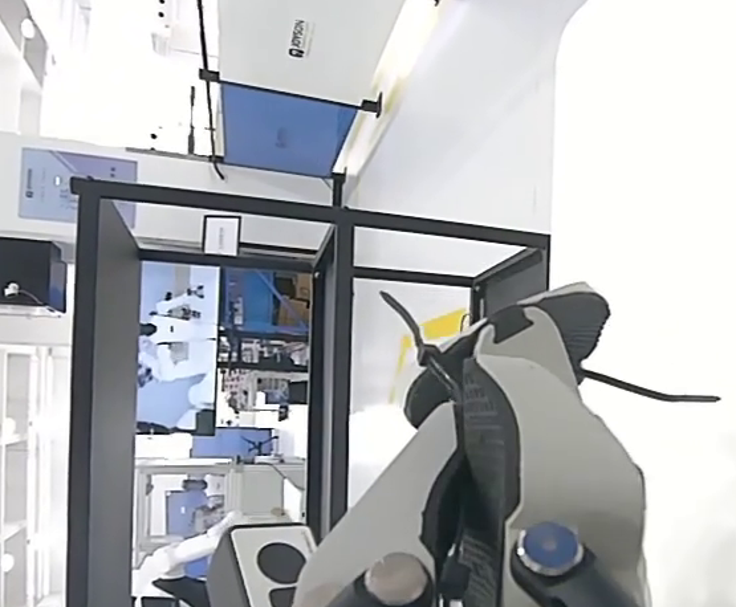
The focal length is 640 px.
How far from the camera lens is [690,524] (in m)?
0.371

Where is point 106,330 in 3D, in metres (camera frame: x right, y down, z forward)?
(-0.354, 0.047, 0.935)

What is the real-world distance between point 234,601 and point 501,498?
0.493 feet

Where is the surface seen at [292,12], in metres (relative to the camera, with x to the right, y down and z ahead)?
(-0.348, -1.310, 3.117)

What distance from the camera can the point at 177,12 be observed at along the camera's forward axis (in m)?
4.372

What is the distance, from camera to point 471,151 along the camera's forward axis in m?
2.531

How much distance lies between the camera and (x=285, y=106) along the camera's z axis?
3.849 m

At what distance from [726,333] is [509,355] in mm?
286

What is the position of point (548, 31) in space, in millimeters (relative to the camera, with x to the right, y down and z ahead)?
(554, -842, 1982)

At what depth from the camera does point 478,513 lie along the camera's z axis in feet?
0.349

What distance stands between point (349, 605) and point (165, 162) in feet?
15.248

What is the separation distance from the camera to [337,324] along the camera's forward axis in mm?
968

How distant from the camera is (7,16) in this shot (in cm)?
468.2

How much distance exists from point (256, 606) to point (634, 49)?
19.06 inches

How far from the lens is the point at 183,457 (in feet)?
13.907

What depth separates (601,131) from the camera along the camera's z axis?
20.90 inches

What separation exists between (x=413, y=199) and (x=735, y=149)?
284.3 cm

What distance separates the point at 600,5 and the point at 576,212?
0.187 meters

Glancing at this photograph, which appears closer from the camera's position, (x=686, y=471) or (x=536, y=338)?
(x=536, y=338)
